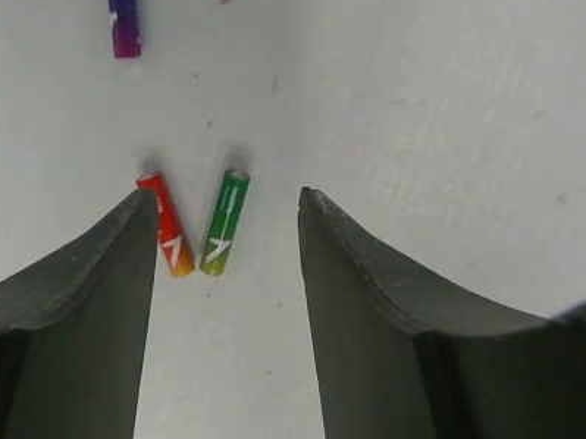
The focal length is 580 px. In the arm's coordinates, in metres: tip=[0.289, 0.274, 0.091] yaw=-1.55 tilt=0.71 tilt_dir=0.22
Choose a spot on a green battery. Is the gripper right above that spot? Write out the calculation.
Green battery: at (232, 191)
Where the gripper would land: (262, 143)
Offset right in the image ~ -0.010 m
Offset up in the image ~ -0.018 m
Image right, in the arm's axes = (cos(yaw), sin(yaw)) = (cos(-1.55), sin(-1.55)) = (0.021, -1.000)
Image up, in the arm's axes = (-sin(yaw), cos(yaw)) = (1.000, 0.021)
Move = offset right * image right + offset up * image up = -0.010 * (0.021, -1.000) + (-0.018) * (1.000, 0.021) = (-0.018, 0.010) m
New position = tip + move = (0.289, 0.274) + (-0.018, 0.010) = (0.271, 0.284) m
Length of the move = sqrt((-0.018)**2 + 0.010**2) = 0.021 m
Lined up (within 0.02 m)? 0.021 >= 0.02, so no
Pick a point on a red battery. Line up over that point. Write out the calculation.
Red battery: at (174, 247)
Where the gripper would land: (262, 143)
Offset right in the image ~ -0.035 m
Offset up in the image ~ -0.041 m
Image right, in the arm's axes = (cos(yaw), sin(yaw)) = (cos(-1.55), sin(-1.55)) = (0.021, -1.000)
Image up, in the arm's axes = (-sin(yaw), cos(yaw)) = (1.000, 0.021)
Move = offset right * image right + offset up * image up = -0.035 * (0.021, -1.000) + (-0.041) * (1.000, 0.021) = (-0.042, 0.034) m
New position = tip + move = (0.289, 0.274) + (-0.042, 0.034) = (0.247, 0.308) m
Length of the move = sqrt((-0.042)**2 + 0.034**2) = 0.054 m
Lined up before the move (within 0.02 m)? 0.054 >= 0.02, so no
